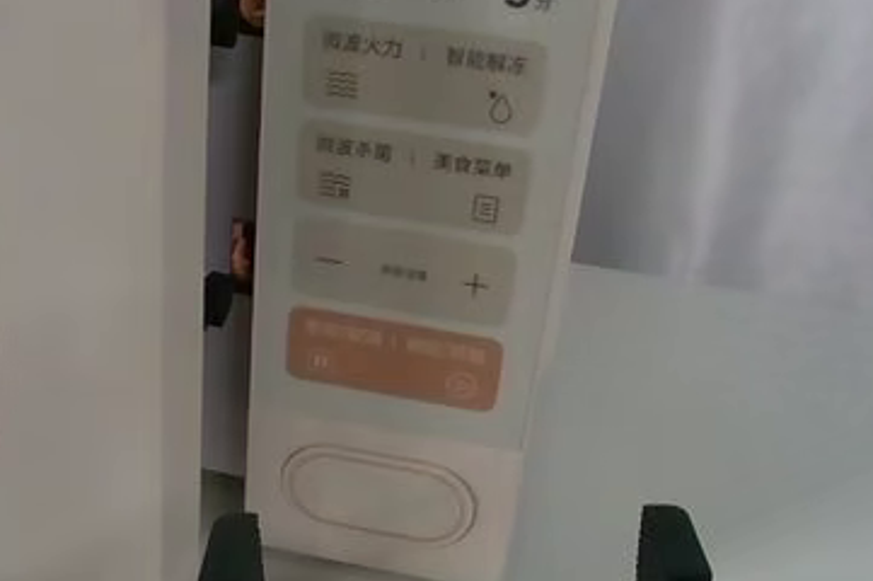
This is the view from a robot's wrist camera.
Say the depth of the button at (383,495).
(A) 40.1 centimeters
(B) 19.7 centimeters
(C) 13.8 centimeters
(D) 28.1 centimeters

(D) 28.1 centimeters

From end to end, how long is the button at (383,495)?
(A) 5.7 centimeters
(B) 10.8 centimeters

(A) 5.7 centimeters

